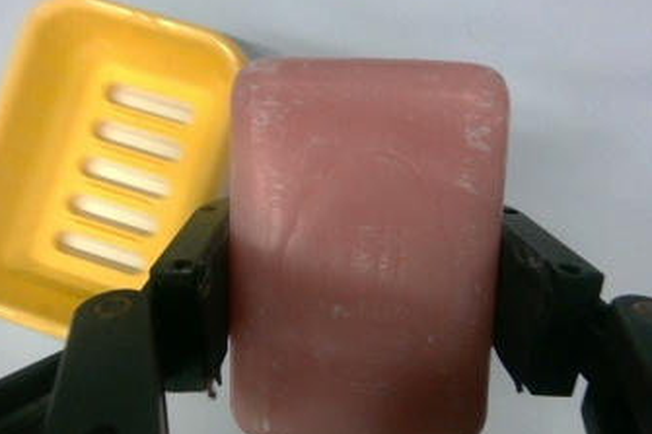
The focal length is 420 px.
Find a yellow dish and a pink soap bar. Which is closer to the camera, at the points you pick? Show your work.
Yellow dish: at (100, 166), depth ≈ 18.6 cm
Pink soap bar: at (370, 137), depth ≈ 6.6 cm
Depths: 6.6 < 18.6
Closer to the camera: pink soap bar
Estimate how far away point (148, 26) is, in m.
0.16
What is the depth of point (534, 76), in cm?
19.5
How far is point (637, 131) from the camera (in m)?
0.19
